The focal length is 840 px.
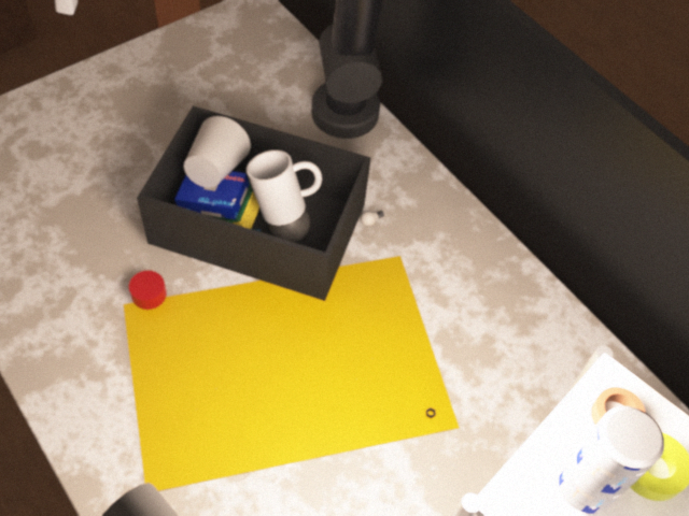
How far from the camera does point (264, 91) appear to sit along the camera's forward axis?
60.10 inches

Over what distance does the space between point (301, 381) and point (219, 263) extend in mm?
234

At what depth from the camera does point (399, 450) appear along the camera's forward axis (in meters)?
1.162

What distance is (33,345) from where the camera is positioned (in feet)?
3.984

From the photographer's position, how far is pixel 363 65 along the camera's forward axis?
1343 mm

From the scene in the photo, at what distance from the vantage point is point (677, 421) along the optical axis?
85.0 cm

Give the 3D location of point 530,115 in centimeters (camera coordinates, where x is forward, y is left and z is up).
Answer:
(127.4, -28.0, 21.5)

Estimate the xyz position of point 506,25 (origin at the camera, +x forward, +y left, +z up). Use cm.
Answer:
(122.0, -23.4, 33.7)

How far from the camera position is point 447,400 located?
1.206 metres

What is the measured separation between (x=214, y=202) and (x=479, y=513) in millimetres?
661

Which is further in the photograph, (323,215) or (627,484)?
(323,215)

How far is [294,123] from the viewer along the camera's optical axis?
148.8 cm

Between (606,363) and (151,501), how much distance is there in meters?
0.501

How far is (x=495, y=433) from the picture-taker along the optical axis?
3.891ft

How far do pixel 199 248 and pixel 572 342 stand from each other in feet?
1.914

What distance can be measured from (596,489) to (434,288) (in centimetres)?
60.0

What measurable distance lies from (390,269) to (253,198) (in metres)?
0.243

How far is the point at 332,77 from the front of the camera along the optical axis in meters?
1.356

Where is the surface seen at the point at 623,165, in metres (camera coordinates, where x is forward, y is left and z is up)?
(1.162, -0.382, 0.128)
